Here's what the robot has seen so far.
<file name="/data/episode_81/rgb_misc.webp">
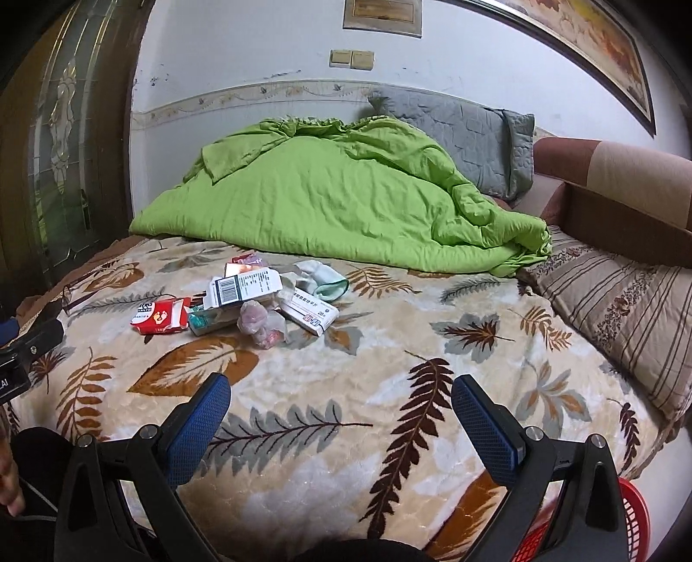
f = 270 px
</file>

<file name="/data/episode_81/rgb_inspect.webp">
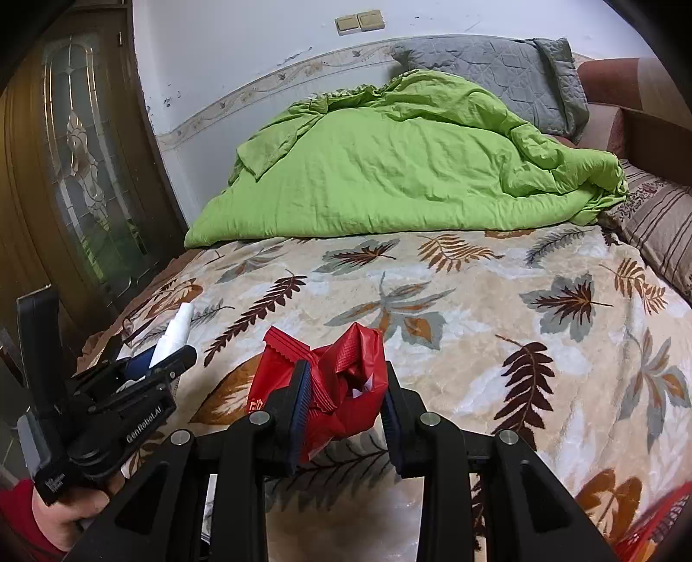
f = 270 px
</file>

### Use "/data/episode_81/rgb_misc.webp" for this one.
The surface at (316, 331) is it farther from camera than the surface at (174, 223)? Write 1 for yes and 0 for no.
0

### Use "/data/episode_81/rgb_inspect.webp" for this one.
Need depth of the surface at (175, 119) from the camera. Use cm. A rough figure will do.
Roughly 88 cm from the viewpoint.

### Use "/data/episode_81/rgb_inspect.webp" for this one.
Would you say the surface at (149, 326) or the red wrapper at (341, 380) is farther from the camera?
I think the surface at (149, 326).

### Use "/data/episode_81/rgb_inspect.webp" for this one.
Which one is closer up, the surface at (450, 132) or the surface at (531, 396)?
The surface at (531, 396), by the look of it.

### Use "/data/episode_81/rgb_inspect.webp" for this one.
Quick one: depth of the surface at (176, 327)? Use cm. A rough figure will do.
It's about 20 cm away.

